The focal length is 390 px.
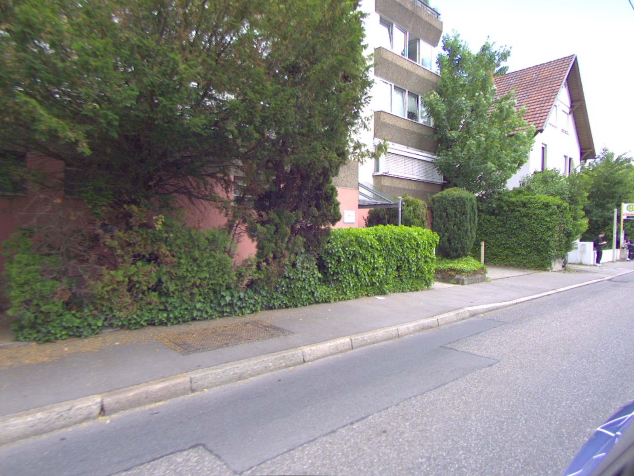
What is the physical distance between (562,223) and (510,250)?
2247mm

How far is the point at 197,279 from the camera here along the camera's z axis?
5790 mm

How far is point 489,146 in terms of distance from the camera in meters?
17.9

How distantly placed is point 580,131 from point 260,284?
31.6 m

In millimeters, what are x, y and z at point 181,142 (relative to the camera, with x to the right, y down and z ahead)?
(-1515, -1016, 4284)

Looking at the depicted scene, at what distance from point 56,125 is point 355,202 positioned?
41.1 ft

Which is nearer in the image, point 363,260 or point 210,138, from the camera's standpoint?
point 210,138

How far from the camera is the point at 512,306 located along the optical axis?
8.94 meters

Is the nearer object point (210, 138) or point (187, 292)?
point (210, 138)

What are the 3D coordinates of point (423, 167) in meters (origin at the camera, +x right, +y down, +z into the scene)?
(5.10, -3.29, 19.29)

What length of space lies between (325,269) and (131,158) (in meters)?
4.18

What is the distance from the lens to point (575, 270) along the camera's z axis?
17.3 m

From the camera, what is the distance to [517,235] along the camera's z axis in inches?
712

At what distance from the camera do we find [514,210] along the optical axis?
18.3 meters

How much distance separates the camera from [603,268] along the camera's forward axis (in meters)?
18.8

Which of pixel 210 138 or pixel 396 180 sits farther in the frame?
pixel 396 180

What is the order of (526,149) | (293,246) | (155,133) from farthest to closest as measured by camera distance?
(526,149) > (293,246) > (155,133)

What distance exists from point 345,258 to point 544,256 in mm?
12834

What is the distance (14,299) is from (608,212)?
36.2 m

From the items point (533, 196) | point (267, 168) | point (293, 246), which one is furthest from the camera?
point (533, 196)

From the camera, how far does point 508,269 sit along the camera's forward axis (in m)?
16.7

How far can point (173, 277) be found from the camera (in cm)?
565

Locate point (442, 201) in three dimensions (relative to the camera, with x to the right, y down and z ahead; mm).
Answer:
(4056, -1141, 13044)
